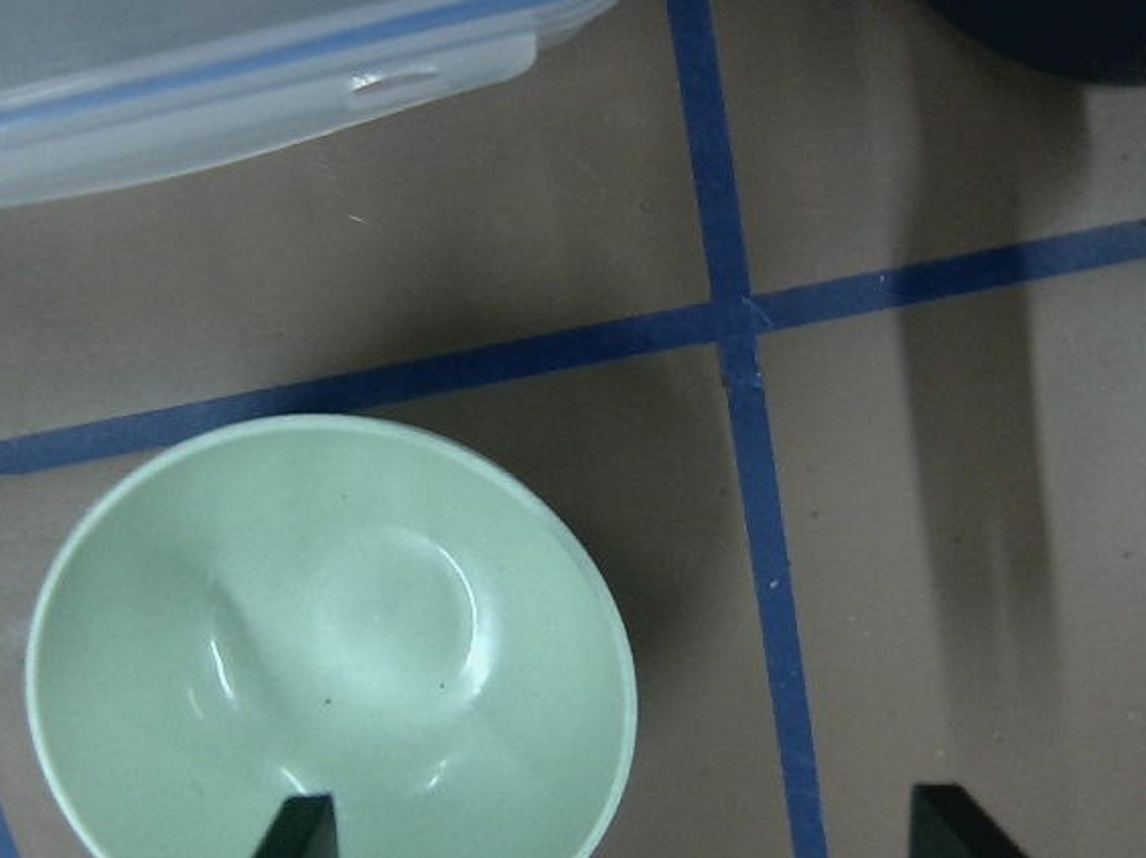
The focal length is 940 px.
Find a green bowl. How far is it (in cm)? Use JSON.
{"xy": [311, 603], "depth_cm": 25.7}
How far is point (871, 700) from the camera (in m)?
0.267
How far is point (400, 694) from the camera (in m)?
0.263
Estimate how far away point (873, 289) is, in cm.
23.9
